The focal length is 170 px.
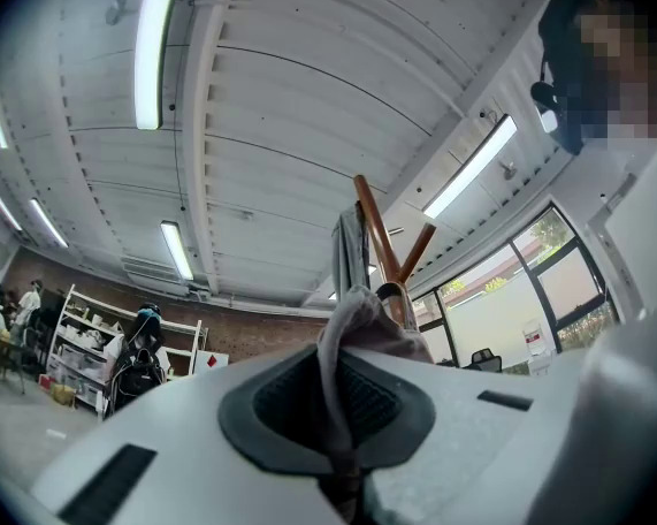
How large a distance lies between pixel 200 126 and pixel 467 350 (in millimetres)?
4566

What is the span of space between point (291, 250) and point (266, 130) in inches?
63.06

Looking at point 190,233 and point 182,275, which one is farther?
point 182,275

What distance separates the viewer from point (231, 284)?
10.434 feet

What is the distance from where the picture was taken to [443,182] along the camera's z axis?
1666 mm

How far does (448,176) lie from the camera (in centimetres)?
160.0

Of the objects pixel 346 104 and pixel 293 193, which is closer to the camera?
pixel 346 104

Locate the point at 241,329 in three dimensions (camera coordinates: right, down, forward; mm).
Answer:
(-1783, 1384, 3183)

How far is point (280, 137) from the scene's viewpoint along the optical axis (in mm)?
1236

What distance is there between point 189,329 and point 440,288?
4.787 m

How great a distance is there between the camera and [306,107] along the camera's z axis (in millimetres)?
1063

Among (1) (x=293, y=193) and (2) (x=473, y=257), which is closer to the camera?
(1) (x=293, y=193)

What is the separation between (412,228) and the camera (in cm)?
227.3

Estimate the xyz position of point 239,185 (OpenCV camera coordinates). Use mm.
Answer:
(-896, -783, 1563)

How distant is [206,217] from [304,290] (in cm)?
220.0

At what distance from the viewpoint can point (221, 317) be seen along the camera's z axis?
10.349ft

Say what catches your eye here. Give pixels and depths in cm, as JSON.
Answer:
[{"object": "coat stand", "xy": [375, 219], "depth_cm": 33.3}]

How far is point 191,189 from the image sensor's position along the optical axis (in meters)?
1.344
